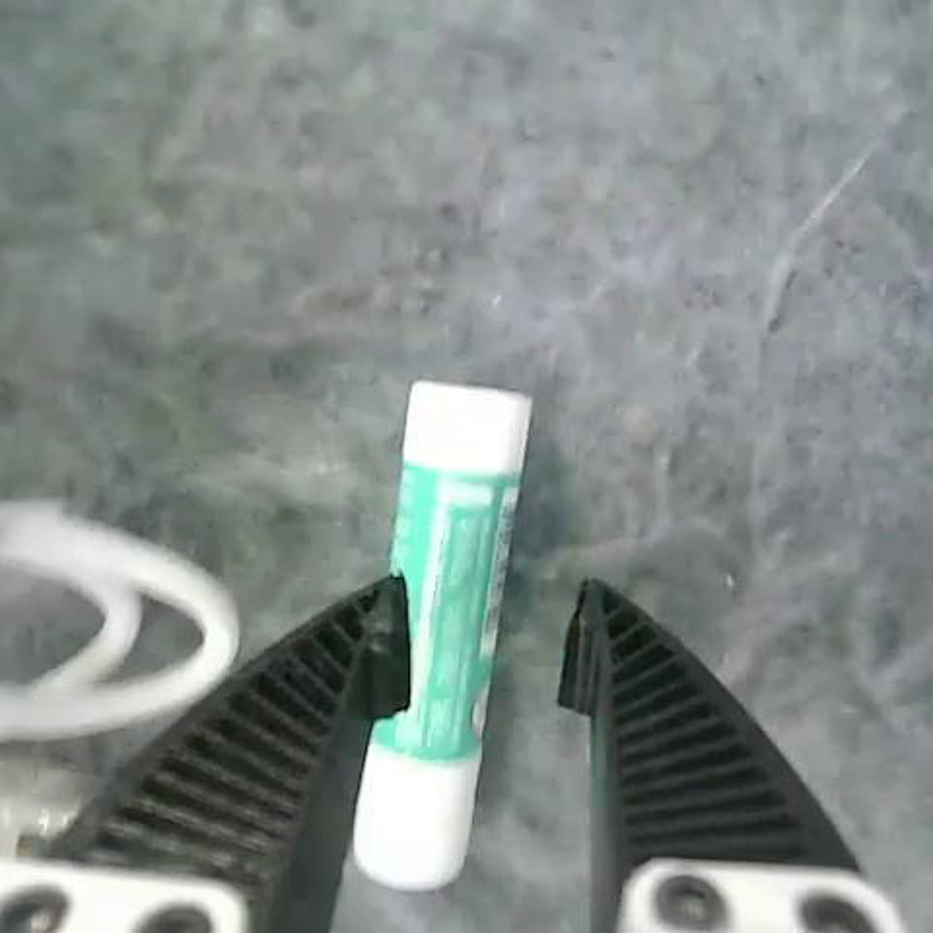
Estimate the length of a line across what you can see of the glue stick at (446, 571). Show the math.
True span ≈ 8.3 cm
Edges: (400, 887), (473, 387)
Apparent span = sqrt((473 - 400)^2 + (887 - 387)^2) = 505 px
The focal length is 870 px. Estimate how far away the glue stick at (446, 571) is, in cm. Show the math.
Depth = focal length * true span / apparent span = 870 * 8.3 / 505 = 14.3 cm
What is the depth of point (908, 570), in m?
0.152
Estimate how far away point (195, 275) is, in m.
0.157
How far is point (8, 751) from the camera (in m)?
0.163
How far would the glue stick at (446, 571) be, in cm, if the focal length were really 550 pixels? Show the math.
Depth = focal length * true span / apparent span = 550 * 8.3 / 505 = 9.0 cm
